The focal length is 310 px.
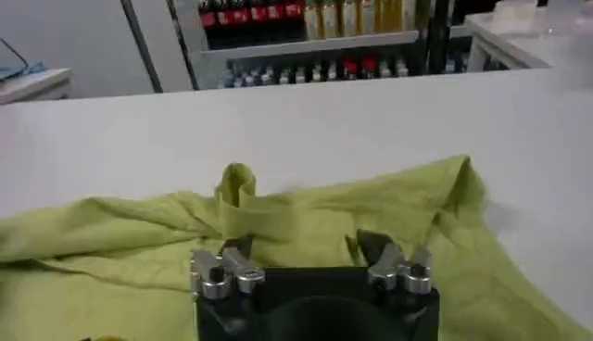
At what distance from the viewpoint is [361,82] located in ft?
1.856

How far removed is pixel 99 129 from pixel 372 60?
3.513ft

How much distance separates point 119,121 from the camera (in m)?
0.560

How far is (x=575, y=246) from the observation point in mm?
227

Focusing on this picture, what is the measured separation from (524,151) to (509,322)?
0.227 metres

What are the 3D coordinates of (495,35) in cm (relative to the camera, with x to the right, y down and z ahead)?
(48.4, -34.9, 75.3)

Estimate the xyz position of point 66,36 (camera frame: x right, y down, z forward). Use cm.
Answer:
(-152.0, -90.7, 197.2)

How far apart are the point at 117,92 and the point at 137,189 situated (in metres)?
2.174

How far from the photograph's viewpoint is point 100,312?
22.6 cm

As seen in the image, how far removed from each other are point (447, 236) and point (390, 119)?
232 millimetres

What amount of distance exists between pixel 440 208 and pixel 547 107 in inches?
11.20

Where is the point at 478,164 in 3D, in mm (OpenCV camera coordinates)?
(190, -13, 325)

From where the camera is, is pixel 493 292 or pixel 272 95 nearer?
pixel 493 292

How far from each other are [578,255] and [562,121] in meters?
0.232

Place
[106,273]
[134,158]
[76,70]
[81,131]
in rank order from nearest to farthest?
[106,273]
[134,158]
[81,131]
[76,70]

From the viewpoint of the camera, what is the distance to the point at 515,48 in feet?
2.142

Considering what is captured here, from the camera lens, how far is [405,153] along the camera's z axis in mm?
359

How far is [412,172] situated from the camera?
0.283 metres

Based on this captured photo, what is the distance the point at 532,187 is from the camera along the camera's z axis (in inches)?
11.21

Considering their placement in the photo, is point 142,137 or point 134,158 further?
point 142,137

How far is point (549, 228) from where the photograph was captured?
24.3 cm

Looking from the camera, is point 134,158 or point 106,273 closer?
point 106,273

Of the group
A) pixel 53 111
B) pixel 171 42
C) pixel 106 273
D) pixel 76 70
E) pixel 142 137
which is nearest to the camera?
pixel 106 273
